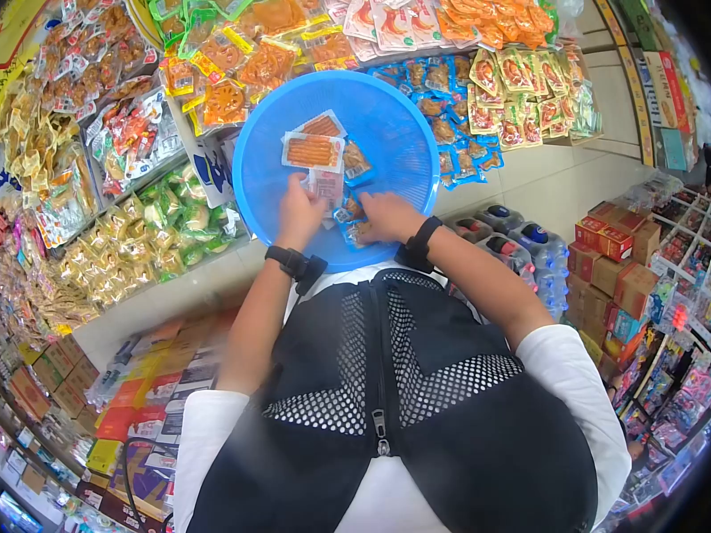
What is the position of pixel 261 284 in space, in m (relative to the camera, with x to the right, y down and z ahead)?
(-0.138, 0.028, 0.389)

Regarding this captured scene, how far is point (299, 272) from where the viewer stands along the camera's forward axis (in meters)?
0.433

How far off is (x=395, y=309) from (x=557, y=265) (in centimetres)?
101.3

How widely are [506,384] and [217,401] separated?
315mm

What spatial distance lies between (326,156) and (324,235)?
0.532 feet

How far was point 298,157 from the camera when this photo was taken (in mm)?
502

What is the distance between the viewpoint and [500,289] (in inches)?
13.20

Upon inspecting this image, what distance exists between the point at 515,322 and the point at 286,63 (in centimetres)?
52.4

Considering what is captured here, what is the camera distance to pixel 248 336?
36.0cm

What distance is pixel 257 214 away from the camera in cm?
51.6

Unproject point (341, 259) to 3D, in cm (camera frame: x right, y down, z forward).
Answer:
(-2.7, -1.3, 51.9)

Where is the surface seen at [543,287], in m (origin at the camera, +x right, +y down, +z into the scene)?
(0.821, 0.094, 0.980)

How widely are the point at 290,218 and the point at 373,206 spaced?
145mm

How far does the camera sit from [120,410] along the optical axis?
769 mm

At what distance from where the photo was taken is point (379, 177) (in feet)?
1.760

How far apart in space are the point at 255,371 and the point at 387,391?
197 millimetres

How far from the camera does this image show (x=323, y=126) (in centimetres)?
49.0

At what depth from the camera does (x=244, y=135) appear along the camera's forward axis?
398 millimetres
